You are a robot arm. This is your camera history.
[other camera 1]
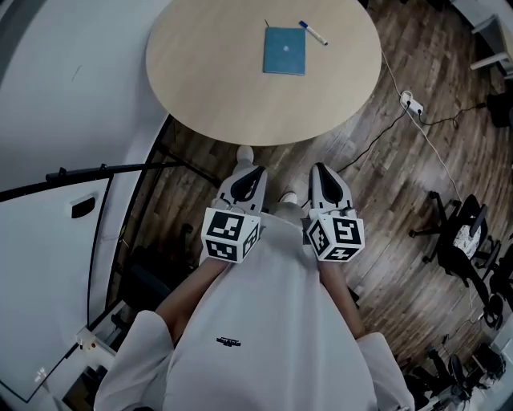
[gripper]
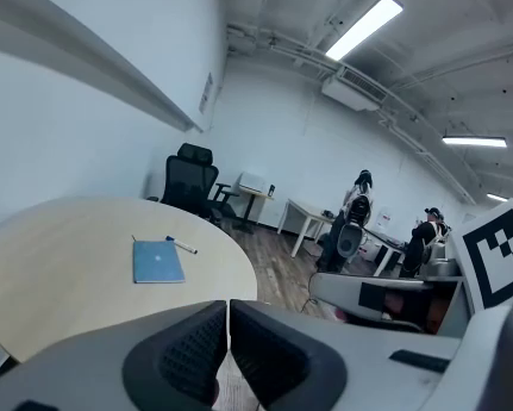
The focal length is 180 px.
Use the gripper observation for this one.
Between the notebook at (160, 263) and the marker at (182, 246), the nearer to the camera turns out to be the notebook.
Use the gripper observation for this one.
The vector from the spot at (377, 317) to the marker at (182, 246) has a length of 0.68 m.
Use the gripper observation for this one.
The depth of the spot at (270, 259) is 2.58 m.
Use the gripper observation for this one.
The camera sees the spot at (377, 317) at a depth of 0.12 m.
